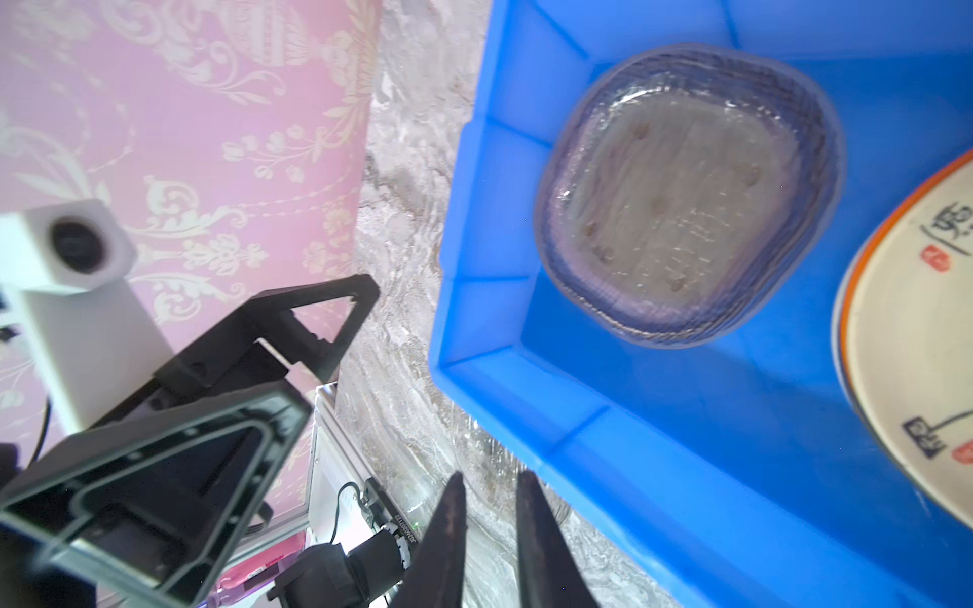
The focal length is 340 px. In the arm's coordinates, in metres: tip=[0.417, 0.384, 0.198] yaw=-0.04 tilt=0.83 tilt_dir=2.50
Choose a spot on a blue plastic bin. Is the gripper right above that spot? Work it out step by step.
Blue plastic bin: at (711, 450)
Going straight down, the gripper lands at: (668, 373)
Gap right in the picture ≈ 0.026 m
Gap up in the picture ≈ -0.041 m
Picture right, in the arm's axes = (cos(yaw), sin(yaw)) = (cos(-0.04), sin(-0.04)) = (0.999, -0.040)
Picture up, in the arm's axes = (-sin(yaw), cos(yaw)) = (0.040, 0.999)
Move = gap right × picture right + gap up × picture up = 0.026 × (0.999, -0.040) + (-0.041) × (0.040, 0.999) = (0.024, -0.042) m
Goal = tip + move = (0.417, 0.384) + (0.024, -0.042) = (0.441, 0.342) m
Distance to move = √(0.024² + (-0.042)²) = 0.048 m
Lined up (within 0.02 m)? 0.048 ≥ 0.02, so no
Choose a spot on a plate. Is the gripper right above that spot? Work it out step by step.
Plate: at (887, 336)
Going straight down, the gripper lands at: (668, 373)
Gap right in the picture ≈ 0.091 m
Gap up in the picture ≈ 0.036 m
Picture right, in the arm's axes = (cos(yaw), sin(yaw)) = (cos(-0.04), sin(-0.04)) = (0.999, -0.040)
Picture up, in the arm's axes = (-sin(yaw), cos(yaw)) = (0.040, 0.999)
Move = gap right × picture right + gap up × picture up = 0.091 × (0.999, -0.040) + 0.036 × (0.040, 0.999) = (0.092, 0.032) m
Goal = tip + move = (0.417, 0.384) + (0.092, 0.032) = (0.509, 0.416) m
Distance to move = √(0.092² + 0.032²) = 0.097 m
Lined up (within 0.02 m)? 0.097 ≥ 0.02, so no
